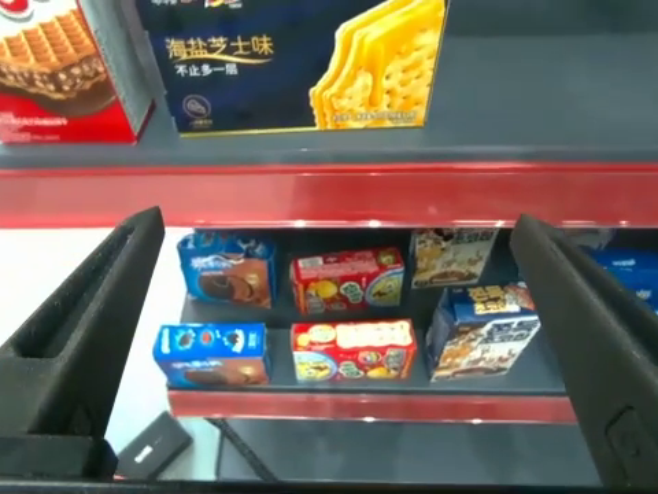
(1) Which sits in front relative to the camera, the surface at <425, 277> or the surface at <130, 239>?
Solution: the surface at <130, 239>
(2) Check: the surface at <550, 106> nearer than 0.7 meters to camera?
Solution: yes
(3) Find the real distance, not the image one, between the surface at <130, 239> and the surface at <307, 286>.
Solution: 0.488 meters
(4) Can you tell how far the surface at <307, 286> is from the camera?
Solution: 0.591 meters
